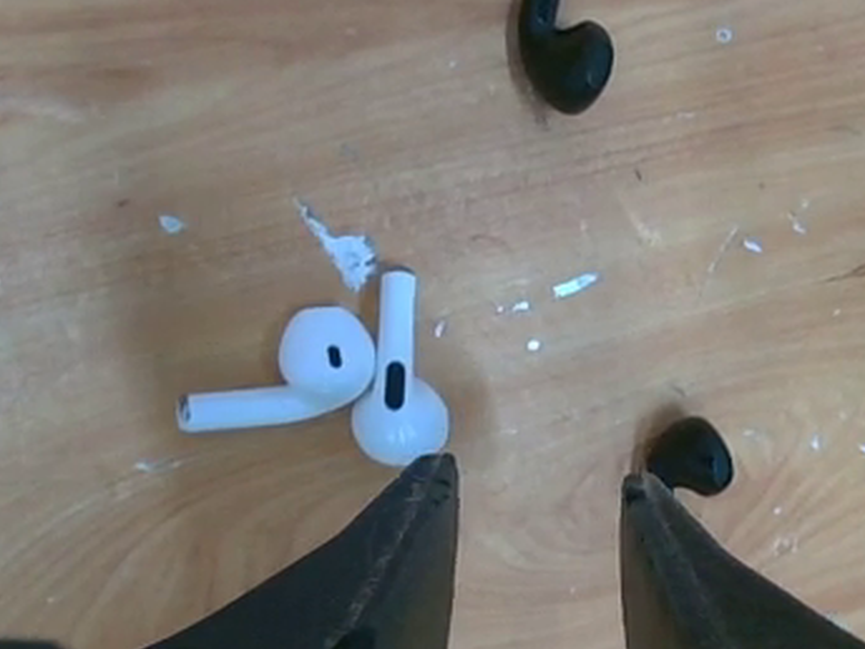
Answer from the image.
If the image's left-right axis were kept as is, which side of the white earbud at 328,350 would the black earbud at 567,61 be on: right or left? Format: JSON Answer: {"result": "right"}
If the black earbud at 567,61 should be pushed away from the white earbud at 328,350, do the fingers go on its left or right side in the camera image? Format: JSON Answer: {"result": "left"}
